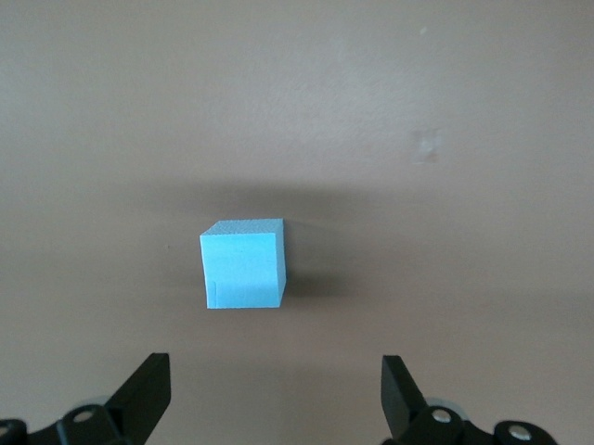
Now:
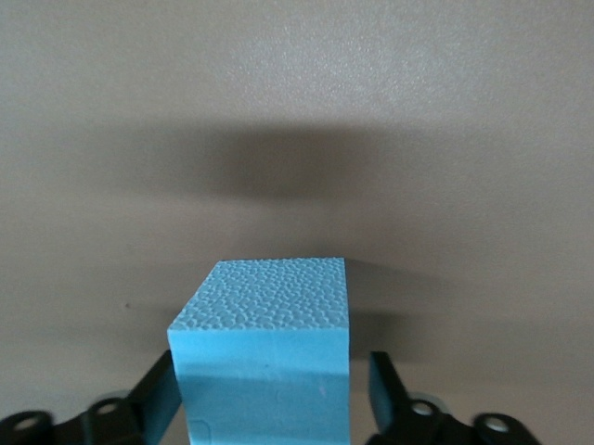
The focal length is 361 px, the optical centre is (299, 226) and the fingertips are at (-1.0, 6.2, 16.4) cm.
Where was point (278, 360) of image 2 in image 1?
[246, 247]
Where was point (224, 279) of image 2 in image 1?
[222, 224]
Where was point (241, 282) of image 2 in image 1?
[230, 224]
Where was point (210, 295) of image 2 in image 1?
[216, 228]
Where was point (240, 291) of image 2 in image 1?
[231, 226]
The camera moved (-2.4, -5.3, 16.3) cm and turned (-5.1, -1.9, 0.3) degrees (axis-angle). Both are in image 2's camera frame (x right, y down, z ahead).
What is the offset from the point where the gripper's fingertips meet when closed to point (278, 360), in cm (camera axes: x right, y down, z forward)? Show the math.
Same point in image 1: (246, 247)
Lens distortion: small
Corrected for the turn = (246, 247) rotated by (5.1, 1.9, -0.3) degrees = (258, 215)
Shift in y = 215 - 360 = -145 px
Pixels from centre = 215 - 226 = -11 px
Depth = (focal length * move down - pixels from centre * move ahead) / shift = (361 * (-5.3) - (-11) * 16.3) / (-145) = (-1913.3 - (-179.3)) / (-145) = -1734 / (-145) = 12.0 cm
Right of the camera = (x - centre x) * depth / focal length = (278 - 299) * 12.0 / 361 = -0.7 cm
Down from the camera = (y - centre y) * depth / focal length = (360 - 226) * 12.0 / 361 = 4.5 cm
From the fingertips = (right, down, depth) - fingertips = (-0.7, 4.5, 12.0) - (-1.0, 6.2, 16.4) = (0.3, -1.7, -4.4) cm
Is that point where the fingertips would close? no
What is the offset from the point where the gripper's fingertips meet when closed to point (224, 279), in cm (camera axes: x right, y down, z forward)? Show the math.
Same point in image 1: (222, 224)
Lens distortion: small
Corrected for the turn = (222, 224) rotated by (5.1, 1.9, -0.3) degrees = (234, 192)
Shift in y = 192 - 279 = -87 px
Pixels from centre = 192 - 226 = -34 px
Depth = (focal length * move down - pixels from centre * move ahead) / shift = (361 * (-5.3) - (-34) * 16.3) / (-87) = (-1913.3 - (-554.2)) / (-87) = -1359.1 / (-87) = 15.6 cm
Right of the camera = (x - centre x) * depth / focal length = (224 - 299) * 15.6 / 361 = -3.2 cm
Down from the camera = (y - centre y) * depth / focal length = (279 - 226) * 15.6 / 361 = 2.3 cm
From the fingertips = (right, down, depth) - fingertips = (-3.2, 2.3, 15.6) - (-1.0, 6.2, 16.4) = (-2.2, -3.9, -0.8) cm
Is that point where the fingertips would close? no
